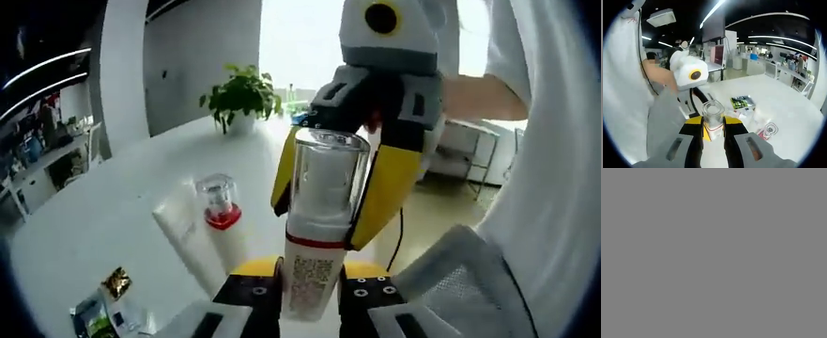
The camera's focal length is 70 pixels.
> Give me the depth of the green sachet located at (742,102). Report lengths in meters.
0.456
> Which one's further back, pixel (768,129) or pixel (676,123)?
pixel (676,123)
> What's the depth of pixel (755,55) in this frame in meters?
2.594
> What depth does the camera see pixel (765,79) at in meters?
0.789
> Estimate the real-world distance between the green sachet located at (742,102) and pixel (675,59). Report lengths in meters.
0.451
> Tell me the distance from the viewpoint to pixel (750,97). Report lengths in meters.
0.504
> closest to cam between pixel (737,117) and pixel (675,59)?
pixel (675,59)
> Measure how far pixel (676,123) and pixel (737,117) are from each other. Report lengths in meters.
0.317
